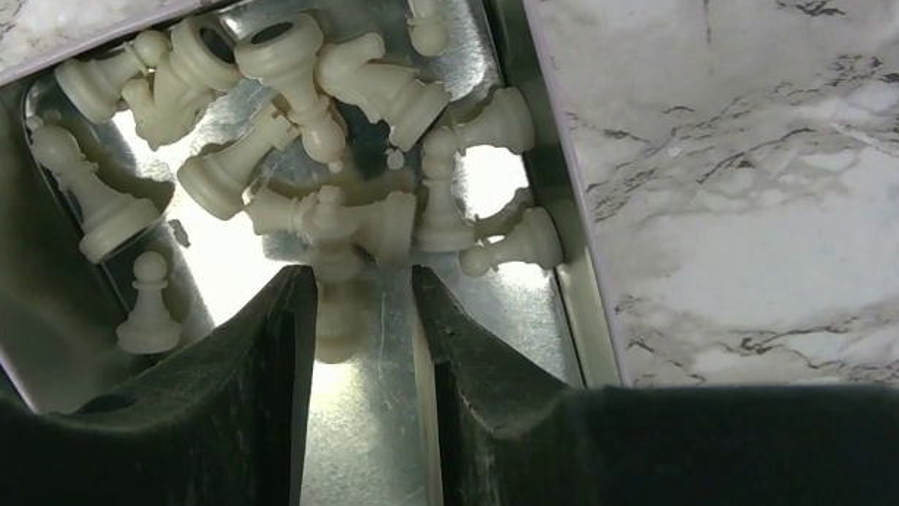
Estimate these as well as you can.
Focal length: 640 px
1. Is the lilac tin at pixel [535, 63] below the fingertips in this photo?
No.
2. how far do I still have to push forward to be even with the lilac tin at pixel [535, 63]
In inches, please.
1.1 inches or so.
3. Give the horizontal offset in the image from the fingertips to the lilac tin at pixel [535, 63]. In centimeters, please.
That's 3.8 centimeters to the right.
